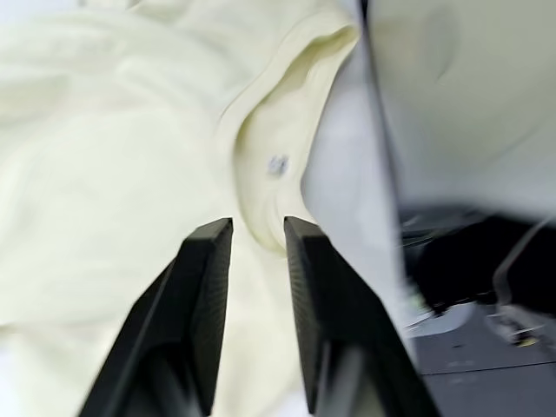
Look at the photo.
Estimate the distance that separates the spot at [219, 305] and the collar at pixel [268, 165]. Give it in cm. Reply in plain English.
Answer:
The collar at pixel [268, 165] lies at a distance from the spot at [219, 305] of about 12 cm.
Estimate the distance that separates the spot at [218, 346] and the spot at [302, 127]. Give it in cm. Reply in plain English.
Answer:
The spot at [302, 127] lies at a distance from the spot at [218, 346] of about 15 cm.
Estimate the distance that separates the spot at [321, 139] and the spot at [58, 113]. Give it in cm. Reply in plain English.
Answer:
The spot at [58, 113] lies at a distance from the spot at [321, 139] of about 22 cm.
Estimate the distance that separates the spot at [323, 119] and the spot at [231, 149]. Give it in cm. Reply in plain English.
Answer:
The spot at [231, 149] lies at a distance from the spot at [323, 119] of about 7 cm.
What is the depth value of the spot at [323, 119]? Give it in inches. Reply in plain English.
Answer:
The depth of the spot at [323, 119] is 7 in.
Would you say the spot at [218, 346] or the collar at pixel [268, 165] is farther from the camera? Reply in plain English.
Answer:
Of the spot at [218, 346] and the collar at pixel [268, 165], the one with the larger depth is the collar at pixel [268, 165].
